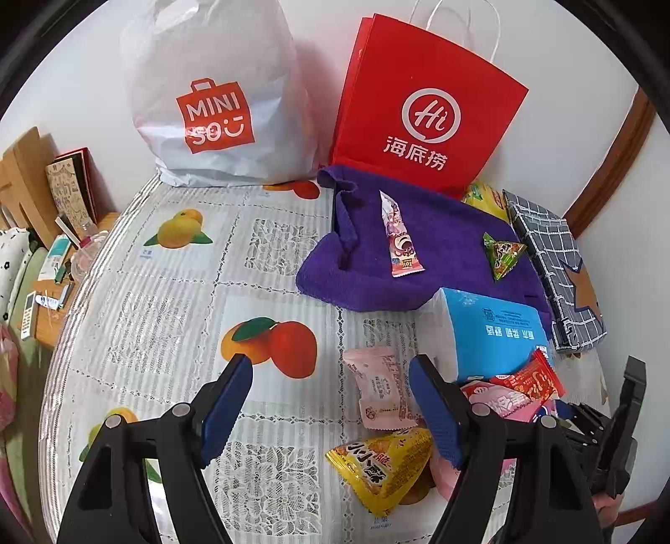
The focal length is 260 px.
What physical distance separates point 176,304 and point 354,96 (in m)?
0.314

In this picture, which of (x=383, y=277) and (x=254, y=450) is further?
(x=383, y=277)

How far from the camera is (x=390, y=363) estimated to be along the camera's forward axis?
0.212m

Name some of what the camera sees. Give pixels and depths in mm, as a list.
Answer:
- purple towel (444, 247): 339 mm
- long pink snack stick (400, 241): 288 mm
- pale pink packet (381, 389): 189 mm
- yellow packet (381, 465): 146 mm
- red paper bag (423, 113): 264 mm
- white plastic bag (214, 101): 210 mm

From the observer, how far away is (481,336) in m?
0.191

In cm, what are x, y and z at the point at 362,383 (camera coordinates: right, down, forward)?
(2.5, 7.4, 19.3)

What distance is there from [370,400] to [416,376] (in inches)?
3.70

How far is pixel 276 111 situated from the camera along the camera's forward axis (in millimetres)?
234

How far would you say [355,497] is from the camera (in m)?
0.149

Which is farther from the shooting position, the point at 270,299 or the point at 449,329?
the point at 270,299

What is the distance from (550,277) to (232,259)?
1.523 ft

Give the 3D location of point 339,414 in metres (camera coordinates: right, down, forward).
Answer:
(0.007, 0.100, 0.192)

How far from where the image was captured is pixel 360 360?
0.206m

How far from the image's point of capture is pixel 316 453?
169 millimetres

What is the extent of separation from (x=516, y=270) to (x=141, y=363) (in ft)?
1.665

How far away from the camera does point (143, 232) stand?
0.247 metres

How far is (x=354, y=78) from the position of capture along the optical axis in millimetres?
234

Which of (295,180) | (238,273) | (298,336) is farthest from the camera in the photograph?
(295,180)
